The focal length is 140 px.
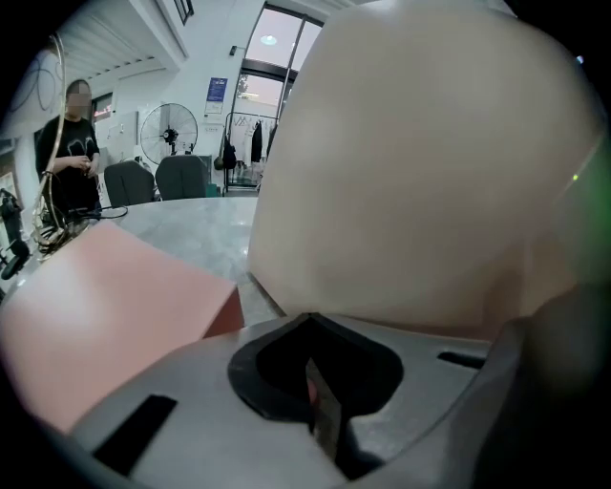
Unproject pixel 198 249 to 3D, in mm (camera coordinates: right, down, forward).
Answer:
(-169, 11, 194)

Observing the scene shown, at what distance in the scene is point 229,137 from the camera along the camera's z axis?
217.2 centimetres

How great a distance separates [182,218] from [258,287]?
24.2cm

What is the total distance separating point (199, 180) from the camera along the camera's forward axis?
0.954 metres

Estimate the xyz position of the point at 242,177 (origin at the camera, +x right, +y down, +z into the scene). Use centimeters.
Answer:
(-142.8, -144.7, 288.5)

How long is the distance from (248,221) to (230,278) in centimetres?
17.1

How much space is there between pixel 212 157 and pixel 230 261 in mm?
2986

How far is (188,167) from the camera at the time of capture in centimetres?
84.1

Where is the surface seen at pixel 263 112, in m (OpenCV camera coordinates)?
(-0.847, -2.594, 2.231)

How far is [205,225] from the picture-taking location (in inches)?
9.76

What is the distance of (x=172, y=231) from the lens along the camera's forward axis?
0.675 ft

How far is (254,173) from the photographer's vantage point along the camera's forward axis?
2.924 meters

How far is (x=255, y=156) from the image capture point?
2.248 meters

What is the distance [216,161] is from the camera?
211.8 centimetres

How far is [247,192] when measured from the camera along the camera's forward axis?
2.946 meters

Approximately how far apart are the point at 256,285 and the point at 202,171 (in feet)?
4.111
